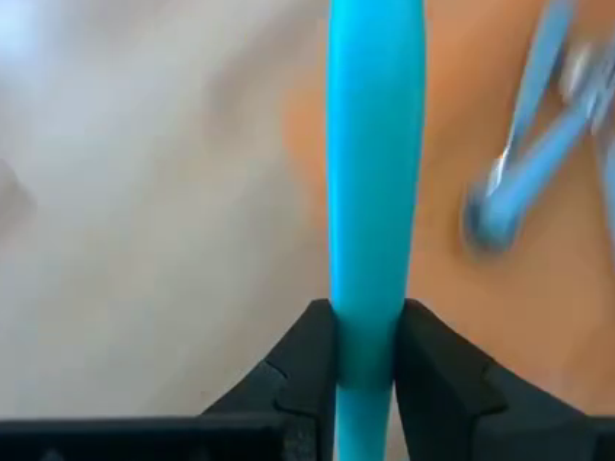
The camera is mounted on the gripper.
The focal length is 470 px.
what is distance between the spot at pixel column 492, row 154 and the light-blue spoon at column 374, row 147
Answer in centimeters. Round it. about 19 centimeters
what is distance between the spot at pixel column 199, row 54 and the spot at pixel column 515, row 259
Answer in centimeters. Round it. about 20 centimeters
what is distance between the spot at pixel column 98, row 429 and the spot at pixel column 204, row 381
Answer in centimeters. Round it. about 18 centimeters
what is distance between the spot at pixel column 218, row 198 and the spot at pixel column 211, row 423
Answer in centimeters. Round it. about 21 centimeters
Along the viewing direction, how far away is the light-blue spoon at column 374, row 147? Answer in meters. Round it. about 0.08 meters
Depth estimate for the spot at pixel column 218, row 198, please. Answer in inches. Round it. about 9 inches
